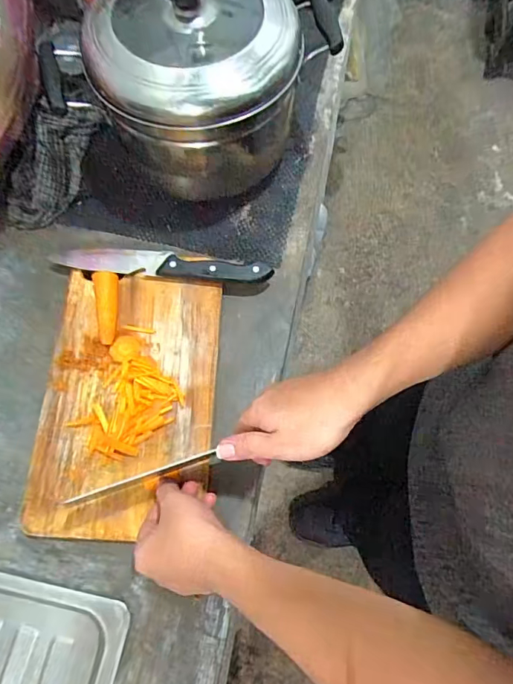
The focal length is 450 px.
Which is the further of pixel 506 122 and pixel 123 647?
pixel 506 122

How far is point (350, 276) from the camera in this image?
145.4cm

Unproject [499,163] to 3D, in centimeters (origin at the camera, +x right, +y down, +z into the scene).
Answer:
(88.3, -64.9, 164.9)

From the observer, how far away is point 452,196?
1591 millimetres

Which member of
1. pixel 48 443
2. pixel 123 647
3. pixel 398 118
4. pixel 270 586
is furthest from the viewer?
pixel 398 118

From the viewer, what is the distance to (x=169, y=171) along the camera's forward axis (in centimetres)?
57.5

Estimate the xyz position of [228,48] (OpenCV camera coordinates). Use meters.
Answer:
(-0.034, -0.359, 0.556)

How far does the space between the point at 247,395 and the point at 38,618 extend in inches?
11.64

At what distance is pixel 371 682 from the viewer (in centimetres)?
27.3

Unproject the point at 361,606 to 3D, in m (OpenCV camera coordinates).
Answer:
(0.072, 0.181, 0.311)

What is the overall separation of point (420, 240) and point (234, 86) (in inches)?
47.73

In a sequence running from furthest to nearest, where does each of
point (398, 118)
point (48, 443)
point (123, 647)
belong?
1. point (398, 118)
2. point (48, 443)
3. point (123, 647)

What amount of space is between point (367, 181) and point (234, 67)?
1249 millimetres

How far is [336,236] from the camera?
4.949ft

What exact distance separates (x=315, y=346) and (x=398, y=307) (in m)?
0.289

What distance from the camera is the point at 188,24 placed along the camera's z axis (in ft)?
1.461

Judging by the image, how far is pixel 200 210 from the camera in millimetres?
578

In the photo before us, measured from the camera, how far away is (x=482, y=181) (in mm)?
1620

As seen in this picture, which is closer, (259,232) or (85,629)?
(85,629)

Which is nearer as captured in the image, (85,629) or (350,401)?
(350,401)

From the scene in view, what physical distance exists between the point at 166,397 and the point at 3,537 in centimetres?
21.0

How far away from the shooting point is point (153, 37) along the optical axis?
0.531m

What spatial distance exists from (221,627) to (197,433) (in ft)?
0.602
